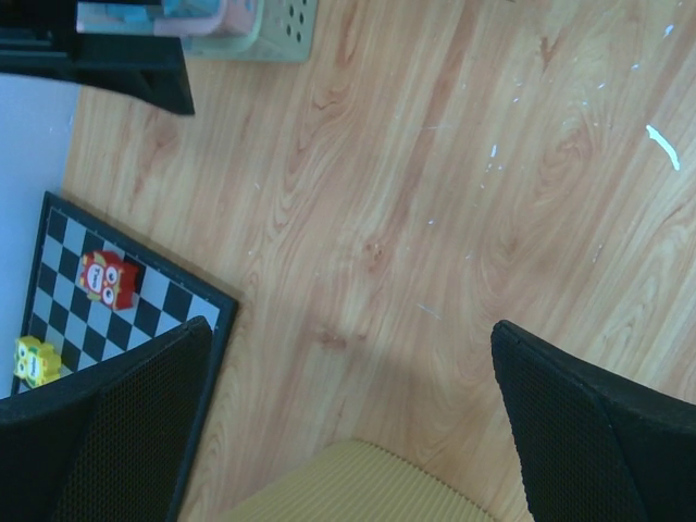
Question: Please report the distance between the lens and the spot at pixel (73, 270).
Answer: Approx. 557 millimetres.

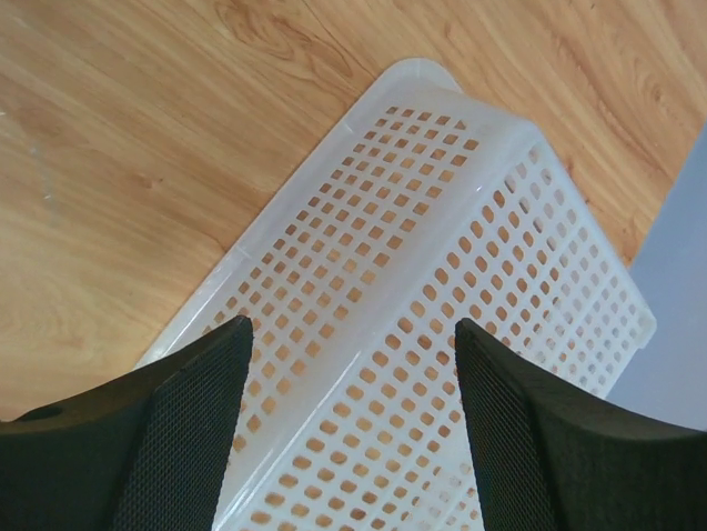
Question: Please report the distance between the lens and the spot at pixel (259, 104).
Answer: Approx. 266 millimetres.

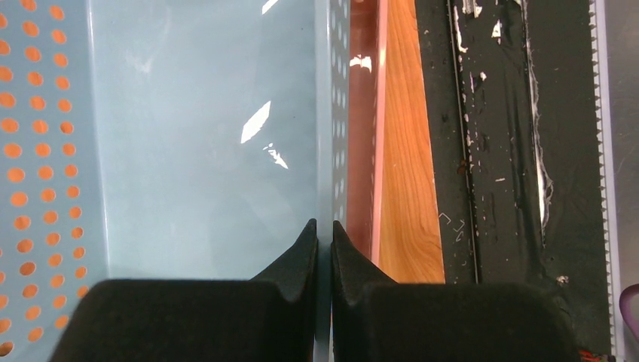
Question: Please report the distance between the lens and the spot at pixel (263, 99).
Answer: Approx. 206 millimetres.

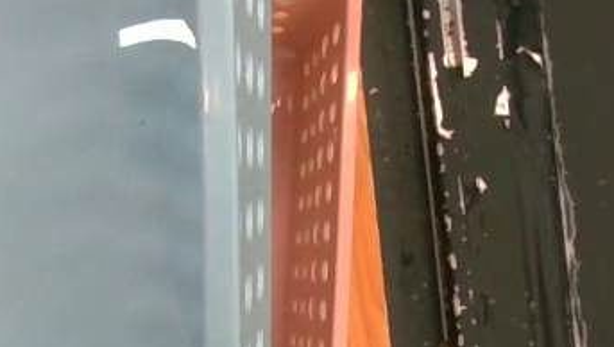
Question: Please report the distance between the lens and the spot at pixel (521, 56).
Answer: Approx. 431 millimetres.

